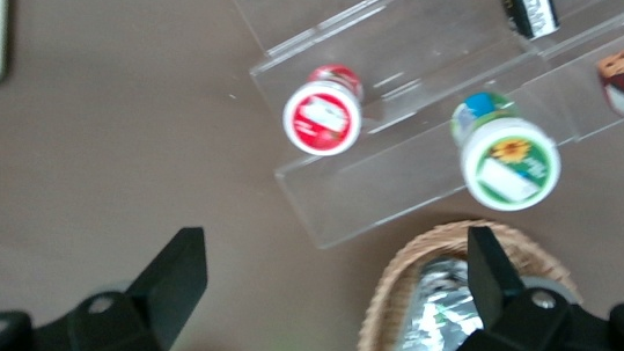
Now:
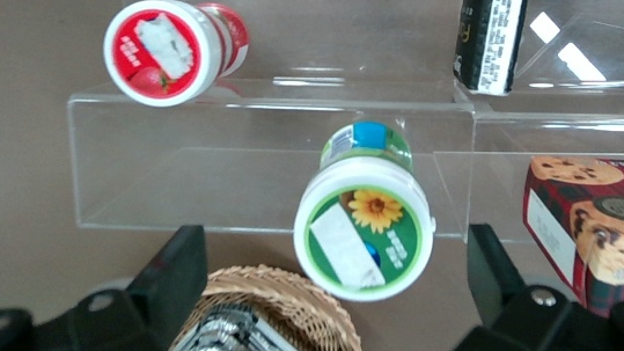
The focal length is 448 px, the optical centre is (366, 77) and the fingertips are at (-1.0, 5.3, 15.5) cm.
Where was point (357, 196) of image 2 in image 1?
[496, 148]
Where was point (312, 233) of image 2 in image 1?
[481, 181]
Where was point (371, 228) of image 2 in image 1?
[514, 162]
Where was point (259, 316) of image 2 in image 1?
[455, 260]
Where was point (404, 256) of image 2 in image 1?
[543, 168]
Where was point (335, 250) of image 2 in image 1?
[500, 184]
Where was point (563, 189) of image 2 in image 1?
out of view
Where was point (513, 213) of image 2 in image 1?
[601, 105]
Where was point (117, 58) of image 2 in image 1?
[300, 136]
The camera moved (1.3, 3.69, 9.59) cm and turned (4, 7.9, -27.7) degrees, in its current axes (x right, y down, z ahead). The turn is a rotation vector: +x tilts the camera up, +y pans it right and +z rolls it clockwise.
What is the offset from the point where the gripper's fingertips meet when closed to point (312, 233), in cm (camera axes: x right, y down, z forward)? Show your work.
Same point in image 1: (481, 181)
Lens distortion: small
Corrected for the turn = (481, 181) rotated by (-4, -7.9, 27.7) degrees = (352, 239)
Disparity in x = 352 − 312 = 40 px
Pixels from centre = 352 − 366 = -14 px
Depth = (focal length × move right − pixels from centre × move ahead) ÷ disparity = (448 × 1.3 − (-14) × 9.59) ÷ 40 = (582.4 − (-134.26)) ÷ 40 = 716.66 ÷ 40 = 17.9 cm
Right of the camera = (x − centre x) × depth ÷ focal length = (312 − 366) × 17.9 ÷ 448 = -2.2 cm
Down from the camera = (y − centre y) × depth ÷ focal length = (233 − 77) × 17.9 ÷ 448 = 6.2 cm
Offset = (right, down, depth) − fingertips = (-2.2, 6.2, 17.9) − (-1.0, 5.3, 15.5) = (-1.2, 0.9, 2.4) cm
Is that point where the fingertips would close? no
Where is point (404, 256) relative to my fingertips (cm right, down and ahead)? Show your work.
Same point in image 1: (543, 168)
Lens distortion: small
Corrected for the turn = (543, 168) rotated by (-4, -7.9, 27.7) degrees = (412, 253)
Disparity in x = 412 − 404 = 8 px, too small to triangulate
Depth by eye ≈ 17.3 cm
Right of the camera = (x − centre x) × depth ÷ focal length = (404 − 366) × 17.3 ÷ 448 = 1.5 cm
Down from the camera = (y − centre y) × depth ÷ focal length = (256 − 77) × 17.3 ÷ 448 = 6.9 cm
Offset = (right, down, depth) − fingertips = (1.5, 6.9, 17.3) − (-1.0, 5.3, 15.5) = (2.5, 1.6, 1.8) cm
Is that point where the fingertips would close? no
